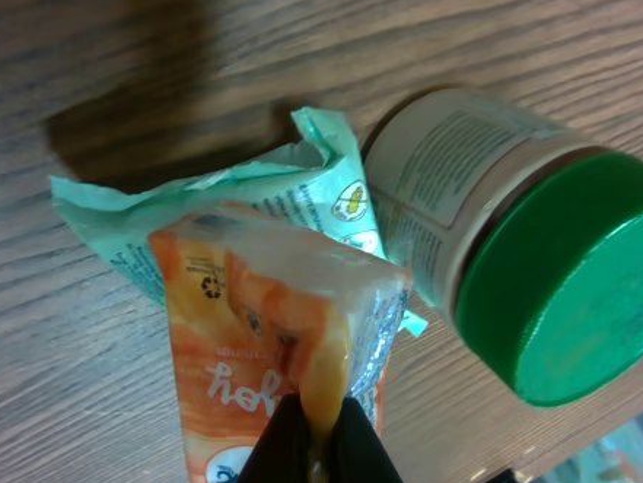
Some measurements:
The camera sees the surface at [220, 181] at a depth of 11.5 centimetres.
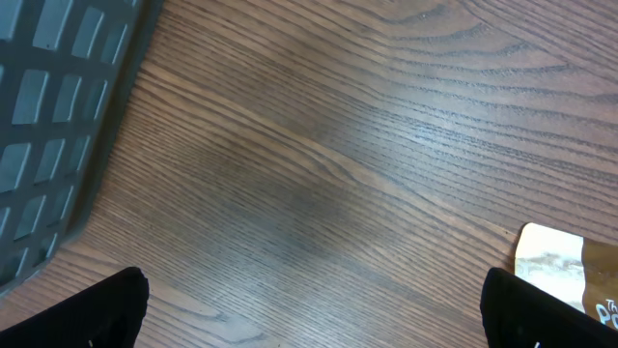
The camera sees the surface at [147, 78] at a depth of 23.8 centimetres.
